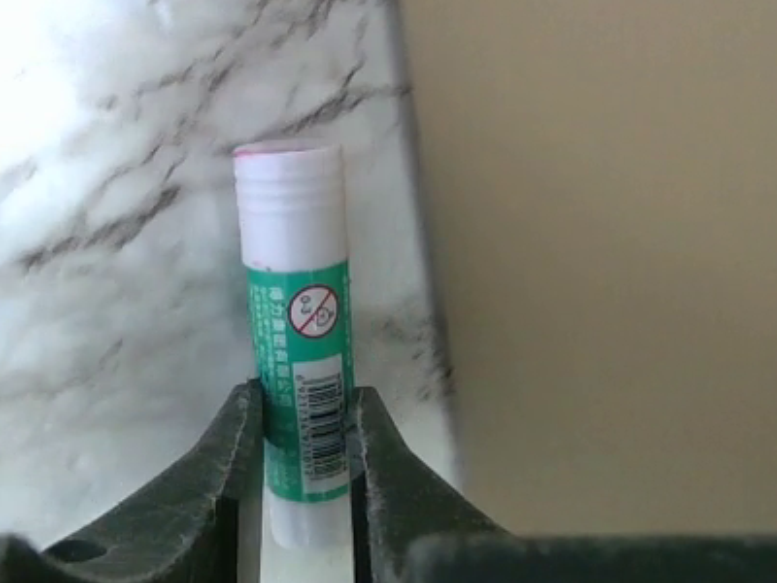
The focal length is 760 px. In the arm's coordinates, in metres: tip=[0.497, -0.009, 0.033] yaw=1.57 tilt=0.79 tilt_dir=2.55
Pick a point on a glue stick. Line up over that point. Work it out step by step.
Glue stick: at (290, 181)
Going straight down, the gripper lands at: (316, 404)
Gap right in the picture ≈ -0.008 m
Gap up in the picture ≈ 0.044 m
Picture right, in the arm's axes = (cos(yaw), sin(yaw)) = (cos(1.57), sin(1.57)) = (0.001, 1.000)
Picture up, in the arm's axes = (-sin(yaw), cos(yaw)) = (-1.000, 0.001)
Move = gap right × picture right + gap up × picture up = -0.008 × (0.001, 1.000) + 0.044 × (-1.000, 0.001) = (-0.044, -0.008) m
Goal = tip + move = (0.497, -0.009) + (-0.044, -0.008) = (0.453, -0.017) m
Distance to move = √((-0.044)² + (-0.008)²) = 0.045 m
Already lined up (within 0.02 m)? 0.045 ≥ 0.02, so no
